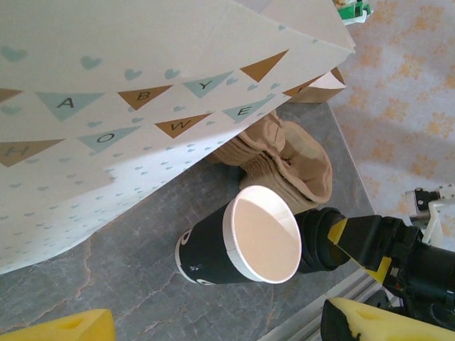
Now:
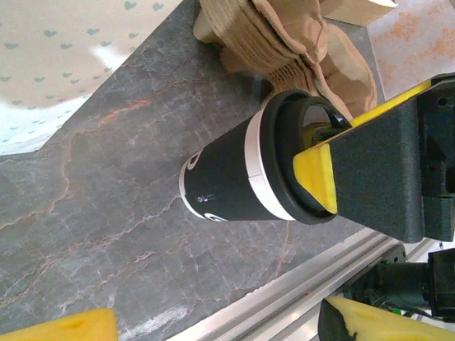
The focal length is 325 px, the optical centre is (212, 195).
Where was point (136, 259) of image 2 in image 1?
[145, 329]
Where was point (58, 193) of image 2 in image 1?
[83, 281]
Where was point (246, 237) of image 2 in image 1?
[236, 300]
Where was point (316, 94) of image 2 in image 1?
[279, 177]
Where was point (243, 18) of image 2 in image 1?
hidden
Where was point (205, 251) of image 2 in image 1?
[202, 316]
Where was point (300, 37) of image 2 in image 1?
[261, 137]
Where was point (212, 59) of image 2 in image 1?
hidden
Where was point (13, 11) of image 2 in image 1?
[83, 209]
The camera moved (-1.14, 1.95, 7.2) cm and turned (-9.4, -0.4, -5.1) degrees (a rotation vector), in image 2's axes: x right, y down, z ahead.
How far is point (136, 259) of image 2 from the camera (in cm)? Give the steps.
Match in image 1: (145, 329)
Lens distortion: small
Without the rotation = (145, 329) rotated by (9.4, 0.4, 5.1) degrees = (142, 264)
Parallax in x = 142 - 136 = 6 px, too small to triangulate
Depth by eye ≈ 24.5 cm
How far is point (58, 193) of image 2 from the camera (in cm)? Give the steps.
Match in image 1: (83, 281)
Lens distortion: small
Without the rotation = (83, 281) rotated by (9.4, 0.4, 5.1) degrees = (84, 215)
Parallax in x = 84 - 58 = 26 px
Pixels from centre = 84 - 212 = -128 px
Depth = (focal length × move right - pixels from centre × move ahead) / parallax = (325 × (-1.14) - (-128) × 7.2) / 26 = (-370.5 - (-921.6)) / 26 = 551.1 / 26 = 21.2 cm
